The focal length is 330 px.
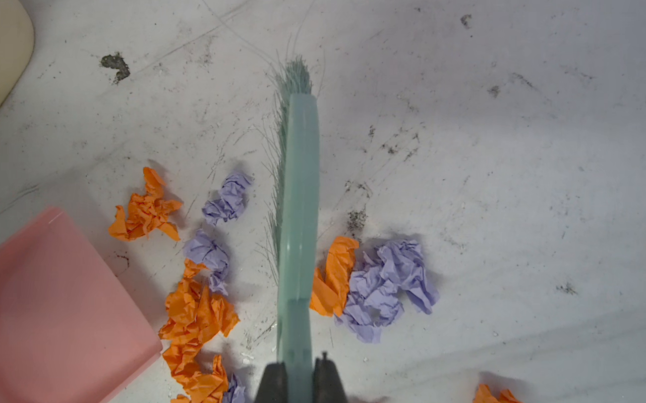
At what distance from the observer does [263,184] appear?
0.916ft

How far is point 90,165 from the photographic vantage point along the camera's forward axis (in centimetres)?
29.2

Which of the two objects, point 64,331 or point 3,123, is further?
point 3,123

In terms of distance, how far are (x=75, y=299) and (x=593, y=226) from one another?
418mm

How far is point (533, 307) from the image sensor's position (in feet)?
0.862

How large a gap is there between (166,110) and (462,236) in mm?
266

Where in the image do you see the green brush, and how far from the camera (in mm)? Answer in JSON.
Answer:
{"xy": [298, 209], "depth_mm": 105}

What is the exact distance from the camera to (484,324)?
0.266 metres

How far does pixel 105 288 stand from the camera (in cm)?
28.4

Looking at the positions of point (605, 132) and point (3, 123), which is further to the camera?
point (3, 123)

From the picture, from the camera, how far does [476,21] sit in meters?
0.265

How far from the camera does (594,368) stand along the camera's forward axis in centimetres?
25.9

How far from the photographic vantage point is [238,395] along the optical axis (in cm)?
27.2

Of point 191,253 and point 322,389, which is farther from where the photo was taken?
point 191,253

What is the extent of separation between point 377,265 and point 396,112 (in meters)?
0.114

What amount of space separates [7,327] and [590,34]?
0.515 meters

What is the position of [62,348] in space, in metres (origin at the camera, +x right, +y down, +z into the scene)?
(-0.229, 0.120, 0.279)

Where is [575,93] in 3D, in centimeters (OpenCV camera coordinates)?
(18.5, -7.5, 26.0)
